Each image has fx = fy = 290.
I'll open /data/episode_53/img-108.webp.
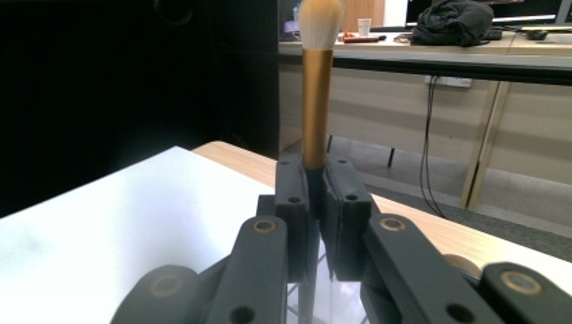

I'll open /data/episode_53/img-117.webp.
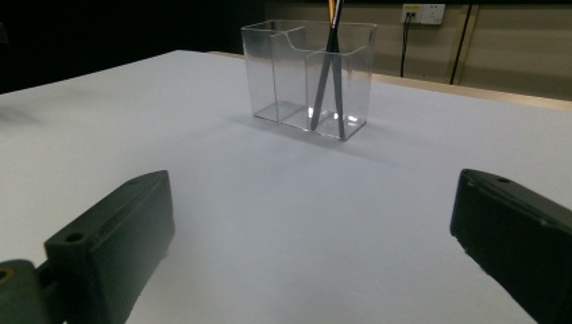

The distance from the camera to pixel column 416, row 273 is seven inches.
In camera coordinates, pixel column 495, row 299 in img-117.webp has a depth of six inches.
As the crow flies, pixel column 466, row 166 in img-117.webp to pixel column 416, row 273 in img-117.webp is five inches.
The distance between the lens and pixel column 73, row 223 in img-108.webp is seventeen inches.
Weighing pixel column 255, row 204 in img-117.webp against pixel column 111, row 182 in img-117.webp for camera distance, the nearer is pixel column 255, row 204 in img-117.webp.
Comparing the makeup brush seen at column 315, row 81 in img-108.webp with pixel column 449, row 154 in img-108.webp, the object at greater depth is pixel column 449, row 154 in img-108.webp.
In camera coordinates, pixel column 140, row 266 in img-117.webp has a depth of three inches.
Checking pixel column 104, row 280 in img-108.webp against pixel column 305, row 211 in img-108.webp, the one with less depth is pixel column 305, row 211 in img-108.webp.
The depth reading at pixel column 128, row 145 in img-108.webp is fifty-two inches.
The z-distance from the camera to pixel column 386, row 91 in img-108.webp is fifty-six inches.
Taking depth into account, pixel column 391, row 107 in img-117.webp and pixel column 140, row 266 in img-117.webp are fourteen inches apart.
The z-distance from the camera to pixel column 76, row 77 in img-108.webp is forty-four inches.
